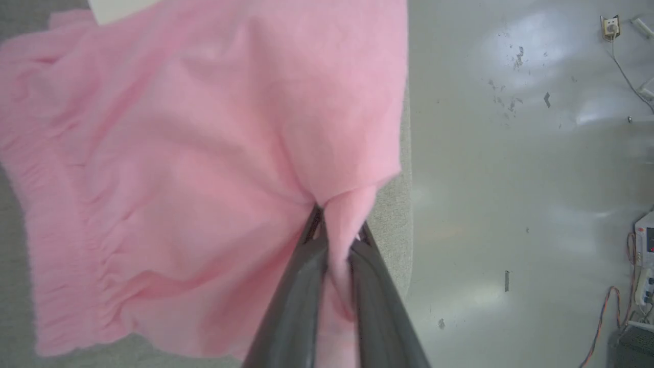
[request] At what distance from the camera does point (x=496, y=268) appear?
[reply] 30.4 inches.
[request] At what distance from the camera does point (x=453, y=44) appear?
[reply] 28.0 inches.
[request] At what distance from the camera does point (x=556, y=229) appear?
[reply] 35.7 inches.
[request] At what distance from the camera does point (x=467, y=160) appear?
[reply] 28.6 inches.
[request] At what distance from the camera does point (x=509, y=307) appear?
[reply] 31.4 inches.
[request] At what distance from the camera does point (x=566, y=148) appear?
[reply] 36.9 inches.
